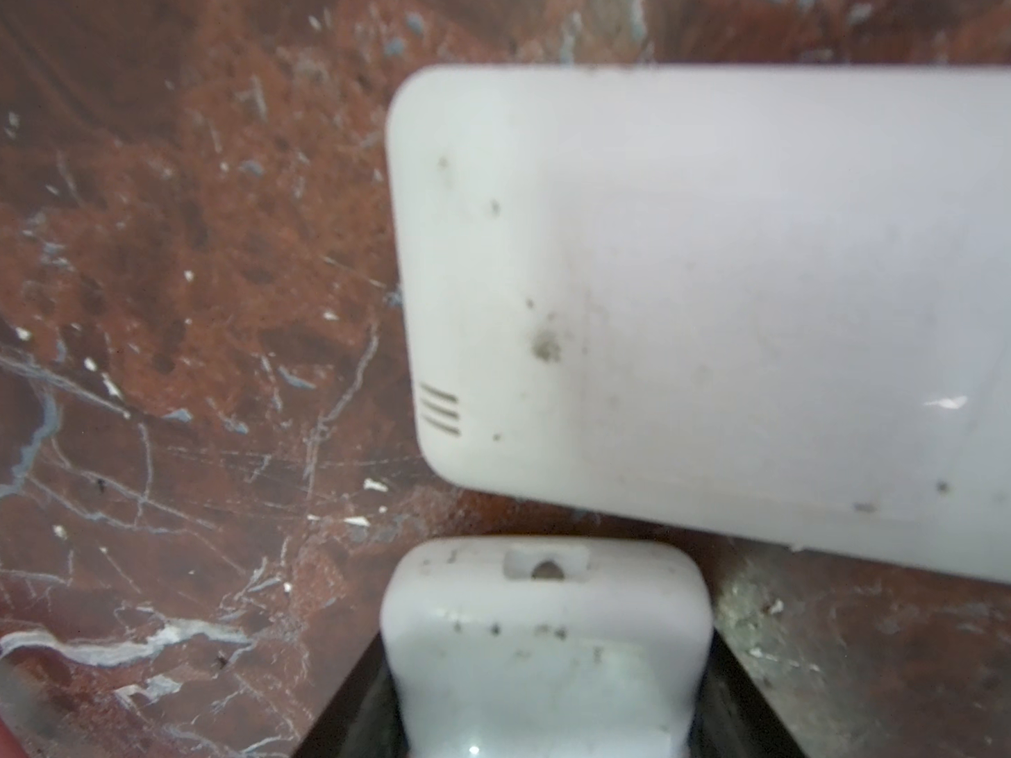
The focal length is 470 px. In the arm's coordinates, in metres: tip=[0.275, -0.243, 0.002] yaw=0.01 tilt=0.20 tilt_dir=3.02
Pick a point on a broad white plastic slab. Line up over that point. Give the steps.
Broad white plastic slab: at (547, 676)
Going straight down, the gripper lands at: (553, 654)
Gap right in the image ≈ 0.001 m
Gap up in the image ≈ 0.014 m (measured parallel to the ground, though from here the point appears below the landing spot)
Image right, in the arm's axes = (cos(yaw), sin(yaw)) = (cos(0.01), sin(0.01)) = (1.000, 0.010)
Image up, in the arm's axes = (-sin(yaw), cos(yaw)) = (-0.010, 1.000)
Move = gap right × image right + gap up × image up = 0.001 × (1.000, 0.010) + 0.014 × (-0.010, 1.000) = (0.001, 0.014) m
Target = tip + move = (0.275, -0.243) + (0.001, 0.014) = (0.276, -0.229) m
Distance to move = √(0.001² + 0.014²) = 0.014 m
Lined up before moving (within 0.02 m)? 0.014 < 0.02, so yes
